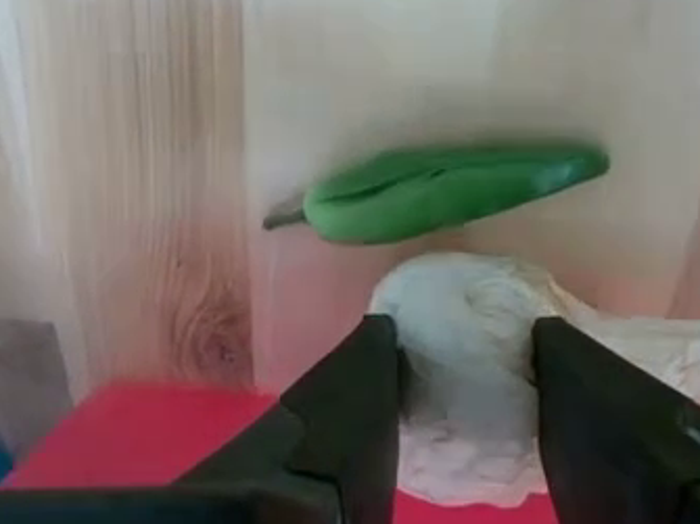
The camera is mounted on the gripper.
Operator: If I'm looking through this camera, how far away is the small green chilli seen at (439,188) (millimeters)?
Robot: 117
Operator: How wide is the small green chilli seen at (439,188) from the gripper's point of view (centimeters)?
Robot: 1.5
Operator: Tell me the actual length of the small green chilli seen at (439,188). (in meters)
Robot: 0.062
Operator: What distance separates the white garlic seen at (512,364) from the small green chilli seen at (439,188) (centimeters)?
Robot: 3.3
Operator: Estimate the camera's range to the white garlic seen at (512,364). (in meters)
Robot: 0.103
